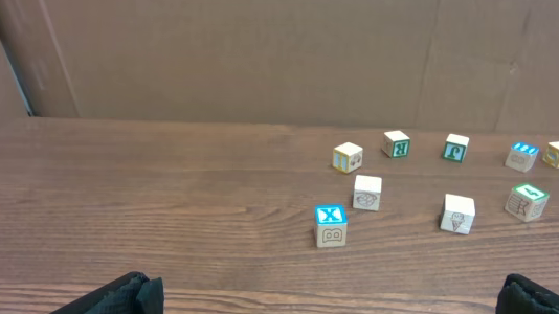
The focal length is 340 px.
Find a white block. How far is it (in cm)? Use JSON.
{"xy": [366, 183], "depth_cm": 39.8}
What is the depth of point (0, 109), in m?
0.602
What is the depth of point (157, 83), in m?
0.614
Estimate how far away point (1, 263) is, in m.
0.317
